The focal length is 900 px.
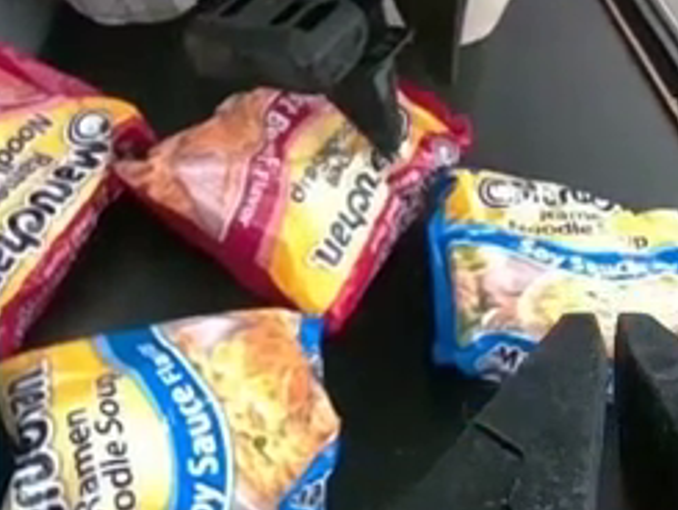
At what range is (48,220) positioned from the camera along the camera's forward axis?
1.211 feet

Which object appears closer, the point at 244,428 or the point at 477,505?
the point at 477,505

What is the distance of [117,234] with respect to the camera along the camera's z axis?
0.414m

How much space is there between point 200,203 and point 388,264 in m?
0.098

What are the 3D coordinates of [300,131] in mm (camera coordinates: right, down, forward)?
(-14, -50, 373)

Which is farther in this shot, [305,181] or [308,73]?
[305,181]

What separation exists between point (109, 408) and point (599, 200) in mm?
236

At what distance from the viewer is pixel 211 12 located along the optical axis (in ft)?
1.025

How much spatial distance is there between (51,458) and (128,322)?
91 millimetres

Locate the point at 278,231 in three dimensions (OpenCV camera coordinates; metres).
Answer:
(-0.021, -0.009, 0.354)

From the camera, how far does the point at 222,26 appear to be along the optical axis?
0.306 meters

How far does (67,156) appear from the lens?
0.388m

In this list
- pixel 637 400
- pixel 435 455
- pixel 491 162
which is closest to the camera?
pixel 637 400

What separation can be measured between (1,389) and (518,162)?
269mm

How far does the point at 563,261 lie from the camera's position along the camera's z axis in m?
0.383

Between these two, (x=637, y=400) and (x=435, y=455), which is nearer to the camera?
(x=637, y=400)

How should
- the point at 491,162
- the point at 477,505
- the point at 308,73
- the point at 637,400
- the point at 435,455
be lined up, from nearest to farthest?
the point at 477,505 < the point at 637,400 < the point at 308,73 < the point at 435,455 < the point at 491,162

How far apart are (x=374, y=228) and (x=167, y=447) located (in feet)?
0.381

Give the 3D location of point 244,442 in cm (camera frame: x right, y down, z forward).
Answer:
(-2.8, 6.1, 31.2)

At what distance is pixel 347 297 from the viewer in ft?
1.191

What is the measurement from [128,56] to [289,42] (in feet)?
0.729

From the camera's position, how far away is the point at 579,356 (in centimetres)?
8.9

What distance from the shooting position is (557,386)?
83mm
